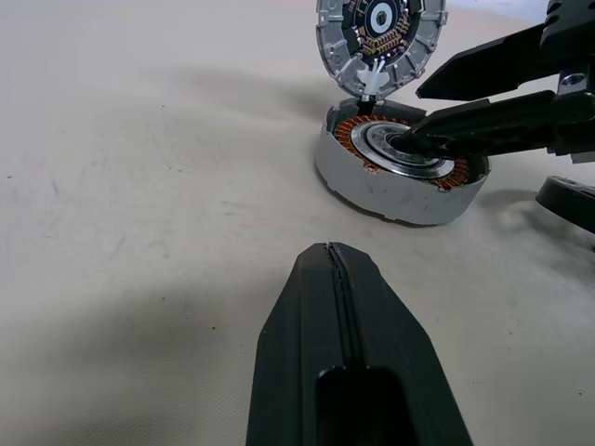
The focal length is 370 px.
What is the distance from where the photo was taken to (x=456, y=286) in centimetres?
16.1

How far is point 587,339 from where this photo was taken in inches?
5.93

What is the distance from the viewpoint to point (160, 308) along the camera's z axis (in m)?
0.13

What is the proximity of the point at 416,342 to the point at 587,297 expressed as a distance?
15.8cm

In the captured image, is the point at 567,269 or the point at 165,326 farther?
the point at 567,269

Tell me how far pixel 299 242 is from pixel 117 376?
0.09 metres

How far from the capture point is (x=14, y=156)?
6.74 inches

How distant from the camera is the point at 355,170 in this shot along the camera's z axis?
17.9cm

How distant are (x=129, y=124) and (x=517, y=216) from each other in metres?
0.23

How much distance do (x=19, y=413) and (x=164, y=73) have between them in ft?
0.78

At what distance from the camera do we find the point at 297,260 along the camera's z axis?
9.1 centimetres

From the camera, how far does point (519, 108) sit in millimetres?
147

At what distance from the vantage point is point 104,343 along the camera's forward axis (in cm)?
11.4

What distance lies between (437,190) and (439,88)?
0.07 meters

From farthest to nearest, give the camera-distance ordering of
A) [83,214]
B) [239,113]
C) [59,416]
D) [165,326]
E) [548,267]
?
[239,113], [548,267], [83,214], [165,326], [59,416]

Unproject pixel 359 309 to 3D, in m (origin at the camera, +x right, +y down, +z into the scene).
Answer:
(0.011, 0.016, 0.067)

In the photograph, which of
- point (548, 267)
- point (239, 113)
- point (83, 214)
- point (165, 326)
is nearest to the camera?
point (165, 326)

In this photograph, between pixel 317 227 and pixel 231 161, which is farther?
pixel 231 161

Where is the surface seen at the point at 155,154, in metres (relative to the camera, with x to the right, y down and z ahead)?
(-0.075, -0.037, 0.192)

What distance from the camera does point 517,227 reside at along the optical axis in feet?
0.67

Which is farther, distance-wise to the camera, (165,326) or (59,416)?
(165,326)

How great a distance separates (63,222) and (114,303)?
4.9cm

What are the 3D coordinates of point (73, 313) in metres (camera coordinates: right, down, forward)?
(-0.074, 0.030, 0.119)
